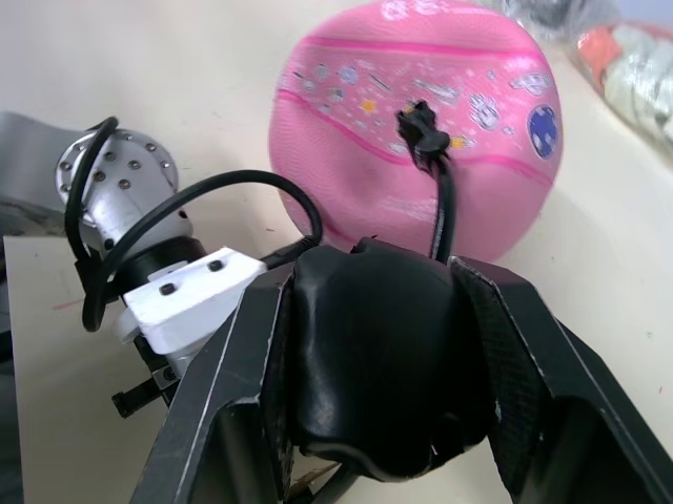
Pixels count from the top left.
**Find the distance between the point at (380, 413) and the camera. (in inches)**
2.6

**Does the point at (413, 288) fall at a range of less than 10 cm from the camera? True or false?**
True

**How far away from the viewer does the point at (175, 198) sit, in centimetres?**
19.3

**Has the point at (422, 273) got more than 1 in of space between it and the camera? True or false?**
True

